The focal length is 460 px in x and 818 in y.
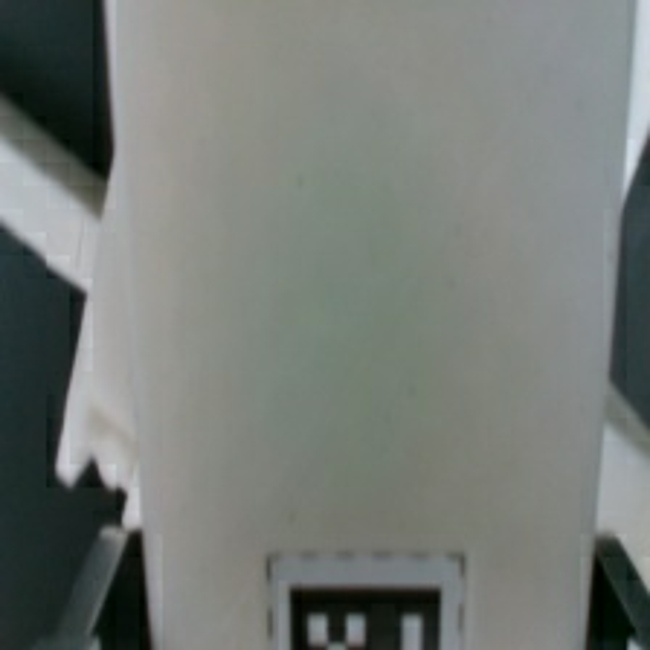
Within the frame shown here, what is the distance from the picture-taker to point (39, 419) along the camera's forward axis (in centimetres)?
24.7

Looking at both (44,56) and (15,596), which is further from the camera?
(15,596)

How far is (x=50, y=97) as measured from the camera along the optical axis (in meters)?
0.214

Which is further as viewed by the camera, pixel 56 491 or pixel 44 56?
pixel 56 491

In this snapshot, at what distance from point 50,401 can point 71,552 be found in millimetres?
51

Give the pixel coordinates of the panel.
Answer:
[349,291]

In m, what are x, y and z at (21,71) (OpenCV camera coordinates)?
(-0.143, -0.065, 0.213)

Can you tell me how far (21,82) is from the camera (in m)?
0.214

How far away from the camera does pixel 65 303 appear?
0.772 ft

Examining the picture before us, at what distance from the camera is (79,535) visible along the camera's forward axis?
0.256m

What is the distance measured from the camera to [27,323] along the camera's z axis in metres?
0.238

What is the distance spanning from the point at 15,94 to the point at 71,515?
0.416 ft

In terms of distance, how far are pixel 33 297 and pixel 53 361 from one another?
0.021m

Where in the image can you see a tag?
[364, 605]

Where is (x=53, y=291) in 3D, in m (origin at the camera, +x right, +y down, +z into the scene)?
(-0.140, -0.008, 0.234)

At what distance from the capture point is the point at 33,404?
0.807 feet

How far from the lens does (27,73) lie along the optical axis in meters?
0.213

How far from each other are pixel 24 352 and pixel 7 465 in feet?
0.133
